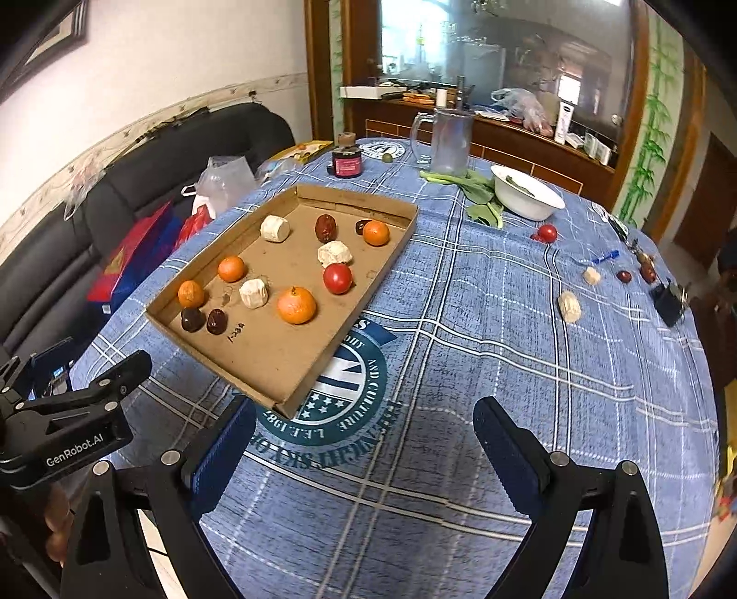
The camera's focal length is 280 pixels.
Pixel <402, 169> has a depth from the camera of 53.3 centimeters.
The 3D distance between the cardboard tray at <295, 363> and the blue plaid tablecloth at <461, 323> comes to 16.4 centimeters.
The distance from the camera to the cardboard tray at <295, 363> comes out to 24.1 centimeters.
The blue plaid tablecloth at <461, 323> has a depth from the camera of 27.1 centimeters.
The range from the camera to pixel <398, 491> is 17.2 centimeters.
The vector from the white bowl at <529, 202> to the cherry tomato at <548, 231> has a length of 5.9 centimeters.
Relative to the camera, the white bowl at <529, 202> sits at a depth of 37.7 centimeters.
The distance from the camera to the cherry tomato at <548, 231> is 36.5 centimeters.
